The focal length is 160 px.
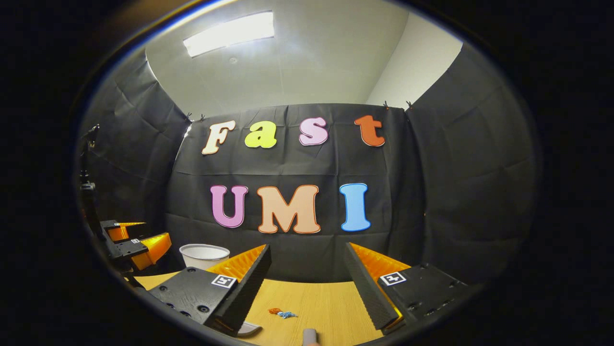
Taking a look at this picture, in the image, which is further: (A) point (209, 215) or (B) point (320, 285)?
(A) point (209, 215)

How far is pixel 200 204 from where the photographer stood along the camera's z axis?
952 mm

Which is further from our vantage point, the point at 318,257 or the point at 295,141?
the point at 295,141

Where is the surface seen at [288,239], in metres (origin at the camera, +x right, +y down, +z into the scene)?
(-0.112, 0.408, 0.819)

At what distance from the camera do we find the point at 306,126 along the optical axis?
106.4cm

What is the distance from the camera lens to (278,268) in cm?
75.8

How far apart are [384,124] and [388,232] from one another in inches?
34.06

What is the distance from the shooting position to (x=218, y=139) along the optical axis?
1.158 metres

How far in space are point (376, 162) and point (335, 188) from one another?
337 mm

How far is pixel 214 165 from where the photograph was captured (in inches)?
41.78

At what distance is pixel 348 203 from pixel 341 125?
0.617m

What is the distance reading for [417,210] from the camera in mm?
789

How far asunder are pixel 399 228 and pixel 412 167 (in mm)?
479

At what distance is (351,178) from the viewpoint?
2.949ft

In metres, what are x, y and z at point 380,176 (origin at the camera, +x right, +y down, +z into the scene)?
(0.450, -0.001, 0.883)

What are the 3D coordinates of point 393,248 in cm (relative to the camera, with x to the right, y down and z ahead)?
(51.1, 48.5, 72.6)

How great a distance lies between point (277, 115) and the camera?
45.84 inches

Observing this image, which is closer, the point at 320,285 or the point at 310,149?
the point at 320,285

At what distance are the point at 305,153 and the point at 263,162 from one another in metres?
0.302

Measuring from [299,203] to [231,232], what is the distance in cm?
51.1

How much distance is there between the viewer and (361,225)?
0.799 meters
